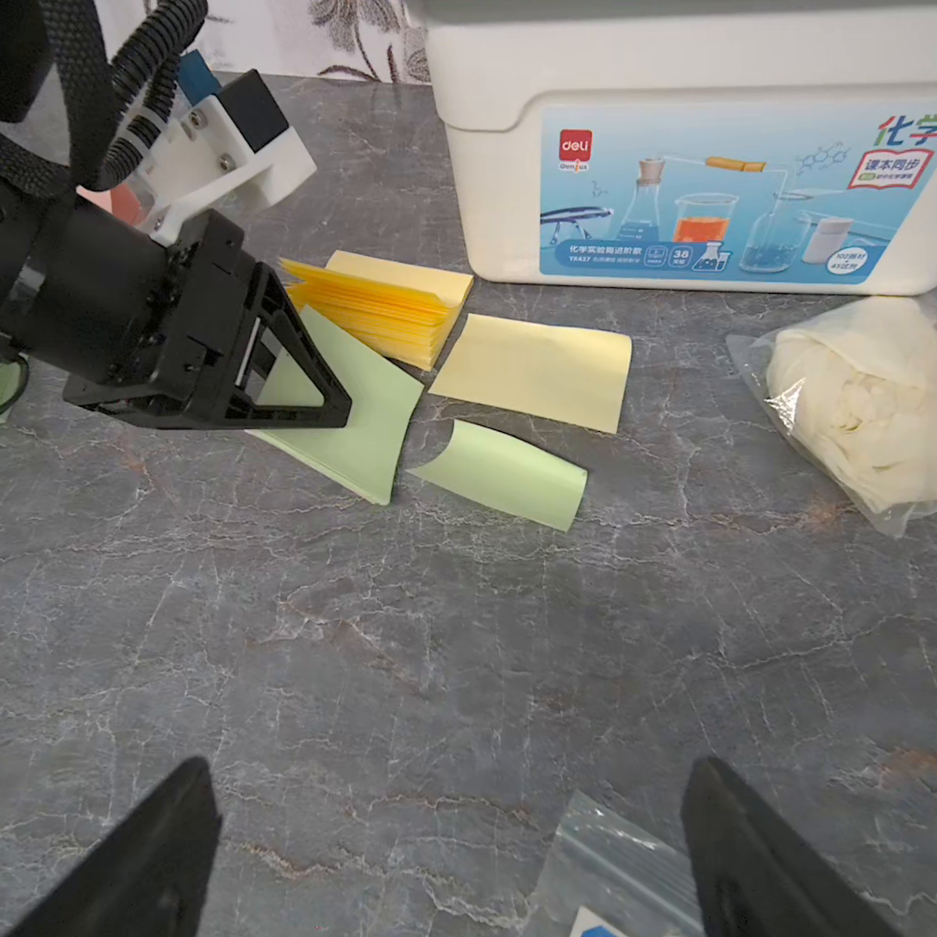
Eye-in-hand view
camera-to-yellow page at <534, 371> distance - 33.9 centimetres.
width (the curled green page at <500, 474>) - 3.9 centimetres.
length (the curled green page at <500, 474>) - 7.6 centimetres.
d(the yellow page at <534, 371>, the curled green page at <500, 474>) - 7.0 centimetres.
